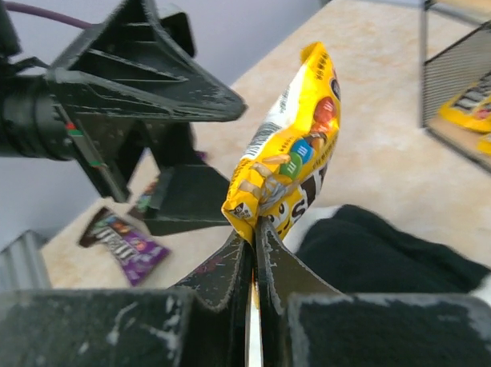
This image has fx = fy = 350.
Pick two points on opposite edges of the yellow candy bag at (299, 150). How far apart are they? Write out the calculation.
Real span ≈ 3.5 cm
Edge pixels: (258, 127), (326, 165)
Span in pixels = √((326 - 258)² + (165 - 127)²) = 78 px
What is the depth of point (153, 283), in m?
0.423
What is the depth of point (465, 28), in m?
0.501
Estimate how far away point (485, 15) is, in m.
0.257
